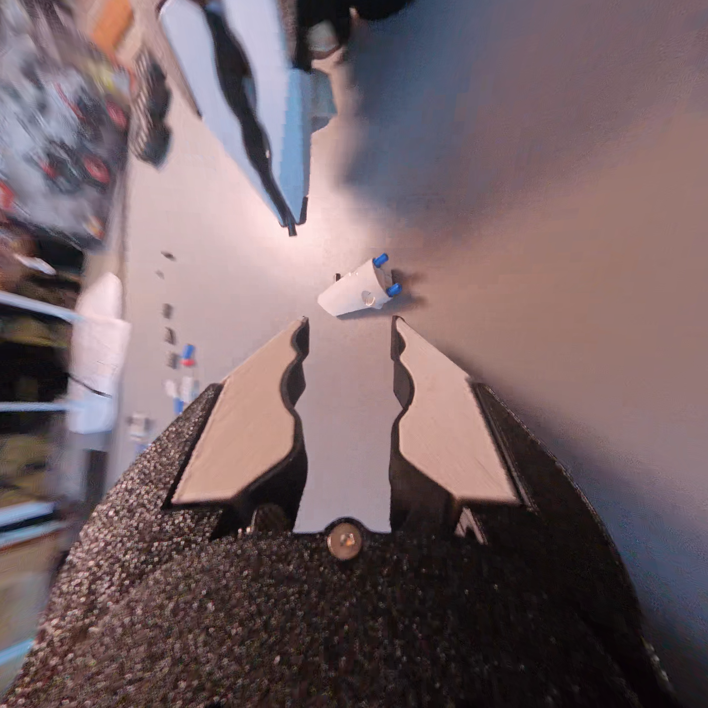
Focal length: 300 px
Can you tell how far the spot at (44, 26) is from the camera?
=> Looks like 37.5 cm.
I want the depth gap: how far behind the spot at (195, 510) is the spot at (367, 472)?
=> Something like 11.4 cm.
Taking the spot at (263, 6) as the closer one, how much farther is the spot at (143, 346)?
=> Just about 24.7 cm.
